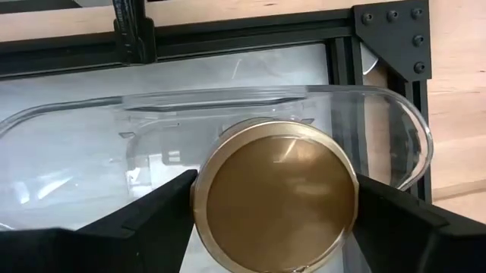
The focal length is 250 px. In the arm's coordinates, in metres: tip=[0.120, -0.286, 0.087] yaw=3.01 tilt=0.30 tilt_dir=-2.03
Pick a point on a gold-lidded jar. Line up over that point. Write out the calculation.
Gold-lidded jar: at (275, 204)
Where the gripper would land: (269, 179)
Gap right in the image ~ -0.003 m
Gap up in the image ~ -0.001 m
Image right, in the arm's axes = (cos(yaw), sin(yaw)) = (cos(3.01), sin(3.01)) = (-0.991, 0.131)
Image up, in the arm's axes = (-sin(yaw), cos(yaw)) = (-0.131, -0.991)
Move = gap right * image right + gap up * image up = -0.003 * (-0.991, 0.131) + (-0.001) * (-0.131, -0.991) = (0.003, 0.001) m
Goal = tip + move = (0.120, -0.286) + (0.003, 0.001) = (0.123, -0.285) m
Distance to move = sqrt(0.003**2 + 0.001**2) = 0.003 m
Lined up before moving (within 0.02 m)? 0.003 < 0.02, so yes
